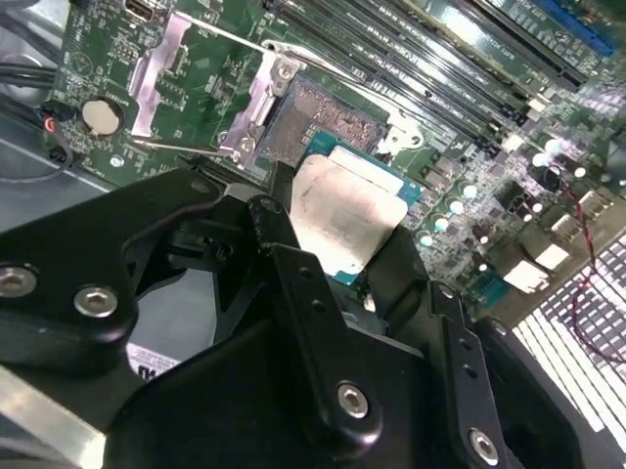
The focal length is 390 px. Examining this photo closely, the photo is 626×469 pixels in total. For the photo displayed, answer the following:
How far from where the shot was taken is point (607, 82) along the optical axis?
0.671 feet

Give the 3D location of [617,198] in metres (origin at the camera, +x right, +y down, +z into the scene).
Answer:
(0.176, -0.019, 0.220)

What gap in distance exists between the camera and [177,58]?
0.673 feet

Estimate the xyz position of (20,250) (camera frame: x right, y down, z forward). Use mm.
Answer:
(-49, 3, 64)

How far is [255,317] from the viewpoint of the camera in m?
0.091

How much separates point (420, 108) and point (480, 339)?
143 mm

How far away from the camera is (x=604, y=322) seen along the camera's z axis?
0.287 metres

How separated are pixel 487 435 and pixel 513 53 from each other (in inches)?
7.67

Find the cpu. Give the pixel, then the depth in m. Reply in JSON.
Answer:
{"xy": [342, 220], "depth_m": 0.149}

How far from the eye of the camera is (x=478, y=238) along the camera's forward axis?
0.247 metres

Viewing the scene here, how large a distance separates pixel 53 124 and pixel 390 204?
0.186 meters

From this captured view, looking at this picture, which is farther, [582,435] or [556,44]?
[556,44]

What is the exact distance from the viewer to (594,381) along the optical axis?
31.2 cm

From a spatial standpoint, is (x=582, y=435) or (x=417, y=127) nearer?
(x=582, y=435)

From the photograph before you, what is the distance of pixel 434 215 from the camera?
24.7cm

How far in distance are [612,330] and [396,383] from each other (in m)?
0.292

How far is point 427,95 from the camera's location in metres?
0.210

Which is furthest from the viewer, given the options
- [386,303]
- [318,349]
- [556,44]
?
[556,44]
